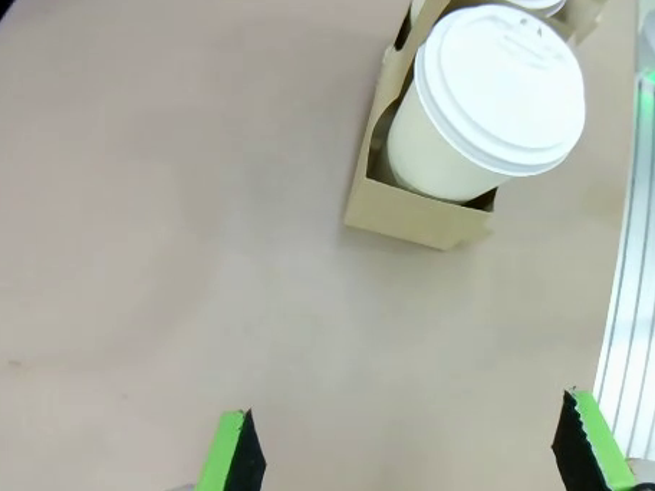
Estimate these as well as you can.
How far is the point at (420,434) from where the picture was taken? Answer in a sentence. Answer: The depth is 35.1 cm.
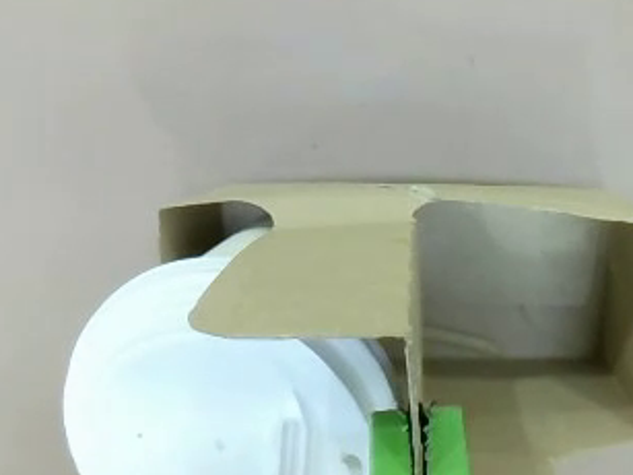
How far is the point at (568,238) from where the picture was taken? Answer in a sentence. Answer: The depth is 33.8 cm.
